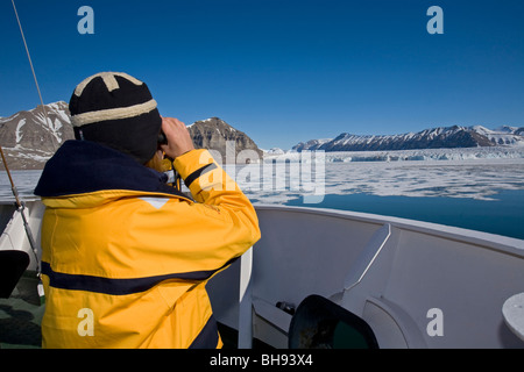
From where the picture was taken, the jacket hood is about 863 mm away.
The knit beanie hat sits 925 mm from the camera.
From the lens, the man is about 870 mm away.
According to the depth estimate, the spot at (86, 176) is 860 mm from the camera.
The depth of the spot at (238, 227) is 1027 mm.
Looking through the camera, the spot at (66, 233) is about 909 mm away.
